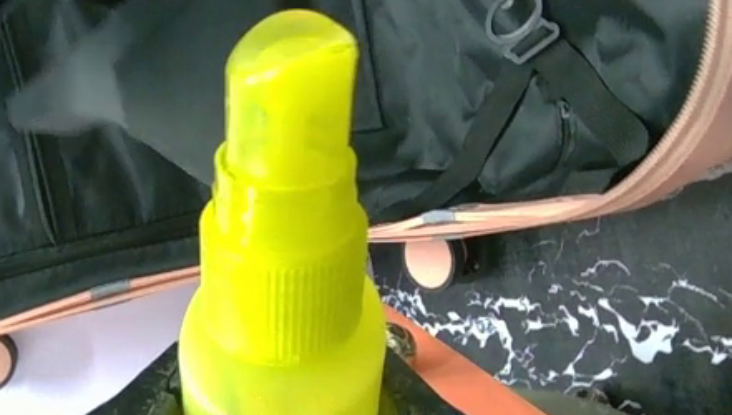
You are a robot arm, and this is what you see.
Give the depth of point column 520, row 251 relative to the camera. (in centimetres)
52.6 centimetres
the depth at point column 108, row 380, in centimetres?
63.5 centimetres
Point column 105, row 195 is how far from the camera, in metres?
0.572 metres
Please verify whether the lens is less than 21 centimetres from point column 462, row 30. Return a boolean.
false
